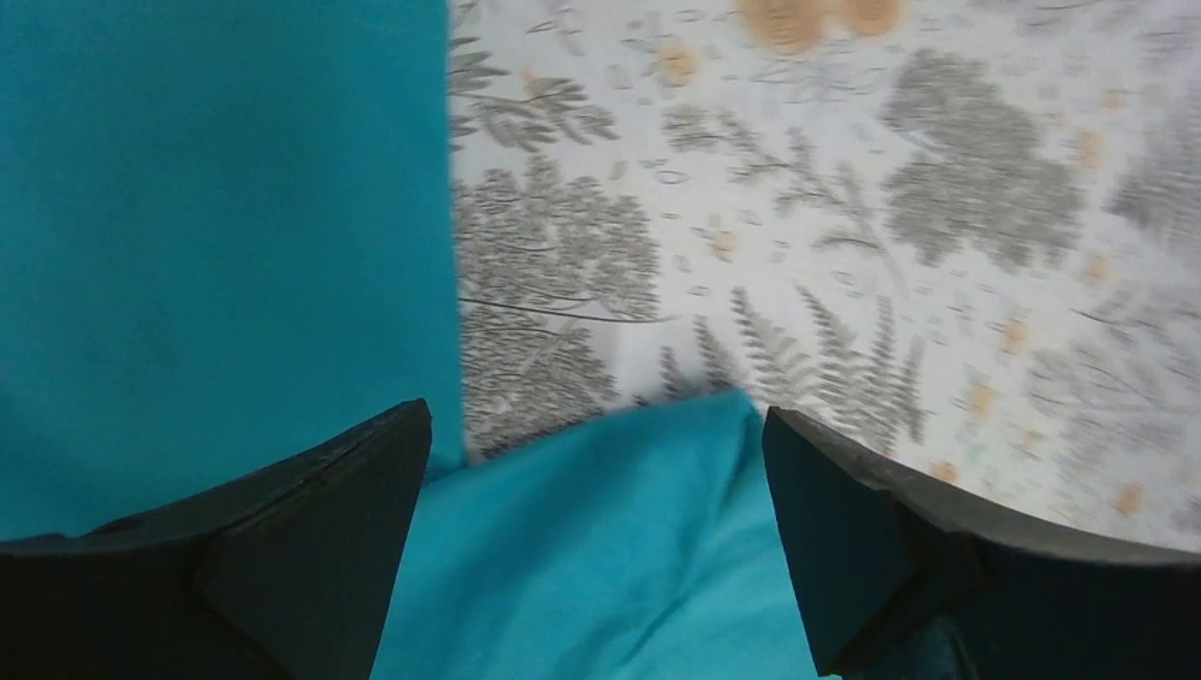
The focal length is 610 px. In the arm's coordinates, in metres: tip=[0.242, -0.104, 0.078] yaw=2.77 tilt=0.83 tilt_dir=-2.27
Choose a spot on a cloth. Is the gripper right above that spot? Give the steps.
Cloth: pixel (594, 567)
Spot straight below the gripper: (531, 382)
Offset right in the image ≈ 0.016 m
Offset up in the image ≈ -0.061 m
Image right, in the arm's axes = (cos(yaw), sin(yaw)) = (cos(2.77), sin(2.77)) = (-0.932, 0.363)
Image up, in the arm's axes = (-sin(yaw), cos(yaw)) = (-0.363, -0.932)
Move = offset right × image right + offset up × image up = 0.016 × (-0.932, 0.363) + (-0.061) × (-0.363, -0.932) = (0.007, 0.063) m
New position = tip + move = (0.242, -0.104) + (0.007, 0.063) = (0.249, -0.041) m
Distance to move = √(0.007² + 0.063²) = 0.063 m
Lined up (within 0.02 m)? 0.063 ≥ 0.02, so no
